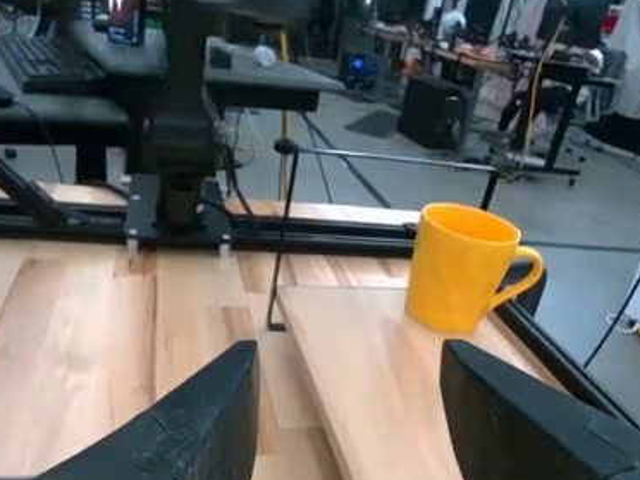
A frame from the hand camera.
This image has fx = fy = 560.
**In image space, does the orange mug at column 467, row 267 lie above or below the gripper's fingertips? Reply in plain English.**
In the picture, the orange mug at column 467, row 267 is above the gripper's fingertips.

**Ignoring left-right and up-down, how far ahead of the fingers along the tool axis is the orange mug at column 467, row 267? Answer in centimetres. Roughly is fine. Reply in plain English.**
Along the tool axis, the orange mug at column 467, row 267 sits beyond the tool tip by 35cm.

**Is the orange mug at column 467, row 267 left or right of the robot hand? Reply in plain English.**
The orange mug at column 467, row 267 is positioned to the gripper's right.

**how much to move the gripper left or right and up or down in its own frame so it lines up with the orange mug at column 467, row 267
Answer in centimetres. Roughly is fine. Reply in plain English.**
The alignment correction needed for the orange mug at column 467, row 267 in the gripper's own frame is 13cm right and 11cm down.

